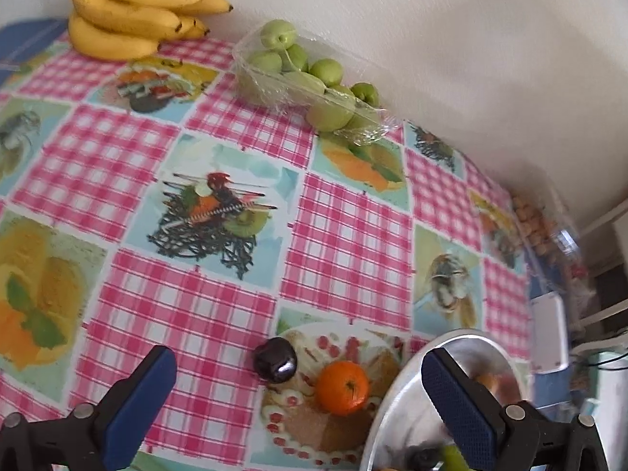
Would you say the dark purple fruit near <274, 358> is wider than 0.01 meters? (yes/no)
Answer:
yes
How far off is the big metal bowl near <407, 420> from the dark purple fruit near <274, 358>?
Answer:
0.134 meters
